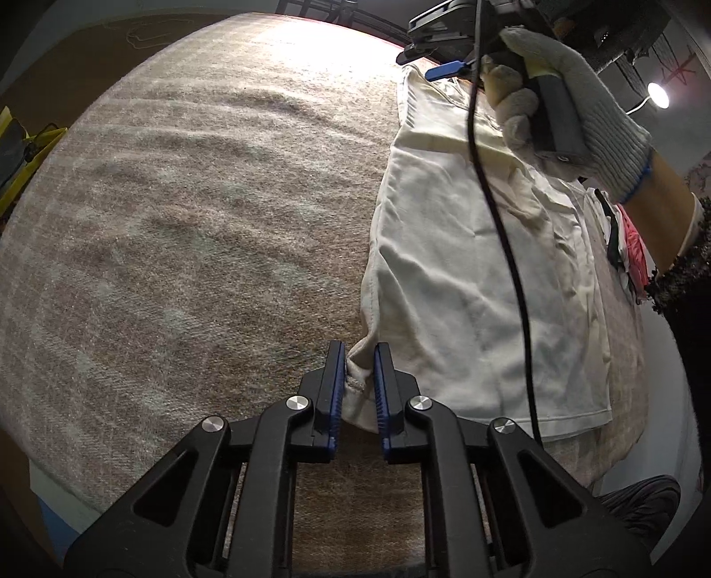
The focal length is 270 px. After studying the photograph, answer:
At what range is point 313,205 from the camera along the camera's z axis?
163mm

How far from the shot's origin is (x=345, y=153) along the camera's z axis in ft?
0.64

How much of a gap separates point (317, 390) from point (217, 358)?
2.32 inches

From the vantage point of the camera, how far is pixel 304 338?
130 millimetres

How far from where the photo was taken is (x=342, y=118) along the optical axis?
0.700 feet

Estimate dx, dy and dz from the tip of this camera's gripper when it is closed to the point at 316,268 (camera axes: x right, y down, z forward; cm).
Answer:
(-2.1, -4.3, 1.6)

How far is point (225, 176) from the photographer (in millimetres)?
149

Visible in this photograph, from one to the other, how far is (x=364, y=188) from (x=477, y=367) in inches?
5.55

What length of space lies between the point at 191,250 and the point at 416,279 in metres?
0.13

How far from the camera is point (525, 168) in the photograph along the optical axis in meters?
0.25

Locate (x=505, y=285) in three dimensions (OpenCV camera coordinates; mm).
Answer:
(115, 1, 188)

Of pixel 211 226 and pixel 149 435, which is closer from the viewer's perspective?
pixel 149 435

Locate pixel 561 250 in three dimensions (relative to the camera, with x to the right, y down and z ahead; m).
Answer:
(0.219, -0.036, 0.231)

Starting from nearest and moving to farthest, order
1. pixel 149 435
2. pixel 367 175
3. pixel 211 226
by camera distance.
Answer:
pixel 149 435 < pixel 211 226 < pixel 367 175

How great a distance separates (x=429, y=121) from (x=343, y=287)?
0.20 metres

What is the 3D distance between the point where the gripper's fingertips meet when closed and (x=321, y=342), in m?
0.02

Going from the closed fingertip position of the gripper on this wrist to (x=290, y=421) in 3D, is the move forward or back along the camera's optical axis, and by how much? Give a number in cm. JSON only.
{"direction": "back", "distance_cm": 6.0}

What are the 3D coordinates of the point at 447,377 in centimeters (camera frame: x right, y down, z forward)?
(5.2, 5.3, 14.3)

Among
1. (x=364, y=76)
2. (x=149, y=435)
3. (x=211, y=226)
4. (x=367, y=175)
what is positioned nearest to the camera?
(x=149, y=435)

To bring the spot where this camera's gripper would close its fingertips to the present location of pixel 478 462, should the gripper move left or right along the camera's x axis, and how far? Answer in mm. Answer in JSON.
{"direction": "right", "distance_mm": 35}

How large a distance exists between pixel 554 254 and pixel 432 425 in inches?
9.75

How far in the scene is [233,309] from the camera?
0.12 m

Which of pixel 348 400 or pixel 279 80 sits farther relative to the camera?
pixel 279 80

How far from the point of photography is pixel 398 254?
16.1cm

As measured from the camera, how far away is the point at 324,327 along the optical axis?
13.6cm

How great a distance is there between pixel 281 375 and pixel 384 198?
0.421 ft
